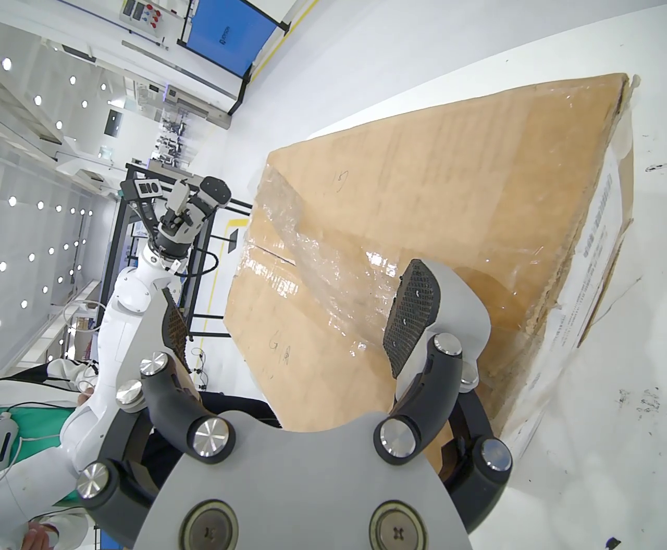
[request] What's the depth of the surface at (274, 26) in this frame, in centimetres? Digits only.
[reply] 304.8
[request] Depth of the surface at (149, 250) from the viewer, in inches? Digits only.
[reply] 16.8
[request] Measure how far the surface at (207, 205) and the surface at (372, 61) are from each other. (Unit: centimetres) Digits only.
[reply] 168.5
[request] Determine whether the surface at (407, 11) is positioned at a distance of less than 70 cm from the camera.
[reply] no
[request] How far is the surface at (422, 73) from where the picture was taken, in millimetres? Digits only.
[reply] 1143
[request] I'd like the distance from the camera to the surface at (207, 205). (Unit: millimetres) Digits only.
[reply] 445
